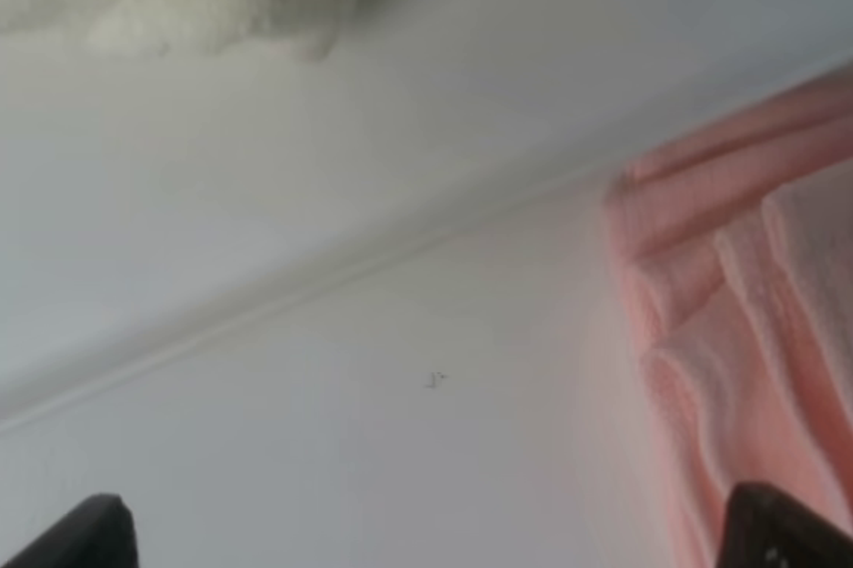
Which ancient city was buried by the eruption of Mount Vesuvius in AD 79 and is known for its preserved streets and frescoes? Pompeii was buried by the eruption of Mount Vesuvius in AD 79.
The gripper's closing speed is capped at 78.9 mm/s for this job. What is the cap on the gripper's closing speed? 78.9 mm/s
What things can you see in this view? A pale surface with a raised edge or seam, folded pink fabric, a fuzzy whitish thing at the top, and two dark gripper tips.
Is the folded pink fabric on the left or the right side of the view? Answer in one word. Right
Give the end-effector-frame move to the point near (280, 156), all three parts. 0.025 m left, then 0.034 m up, then 0.072 m forward.
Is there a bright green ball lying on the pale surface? No, there isn't.
